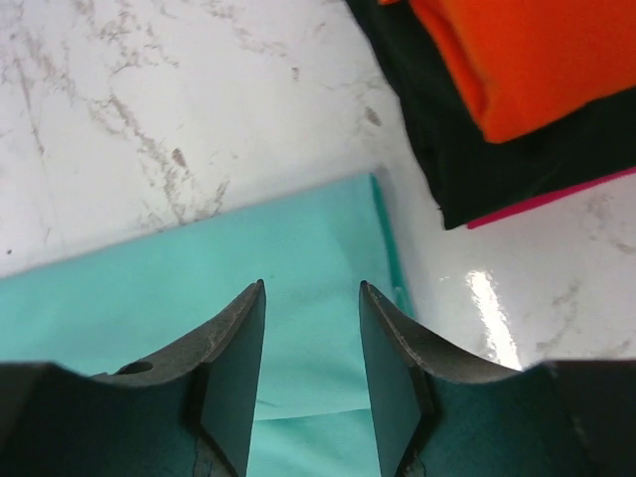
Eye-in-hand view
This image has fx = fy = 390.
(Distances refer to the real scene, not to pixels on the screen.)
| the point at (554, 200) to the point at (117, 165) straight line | 27.0 cm. |
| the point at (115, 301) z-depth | 26.8 cm. |
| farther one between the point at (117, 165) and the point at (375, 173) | The point at (117, 165). |
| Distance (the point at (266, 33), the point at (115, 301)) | 20.5 cm. |
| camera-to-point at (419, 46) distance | 17.3 cm. |
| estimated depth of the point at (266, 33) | 23.9 cm. |
